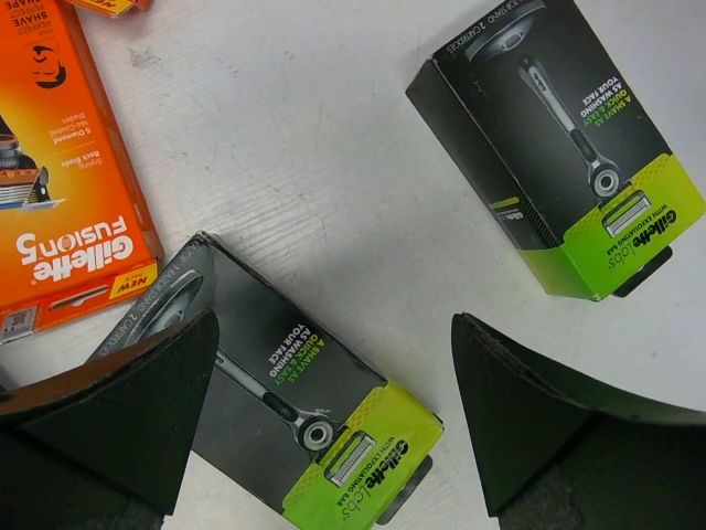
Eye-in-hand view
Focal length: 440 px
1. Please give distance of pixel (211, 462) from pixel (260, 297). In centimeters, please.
Close to 9.5 cm.
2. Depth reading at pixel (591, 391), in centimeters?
Approximately 8.1 cm.
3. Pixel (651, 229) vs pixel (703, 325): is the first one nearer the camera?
Yep.
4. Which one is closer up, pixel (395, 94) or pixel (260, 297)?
Pixel (260, 297), by the look of it.
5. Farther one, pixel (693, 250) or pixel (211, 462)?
I think pixel (693, 250).
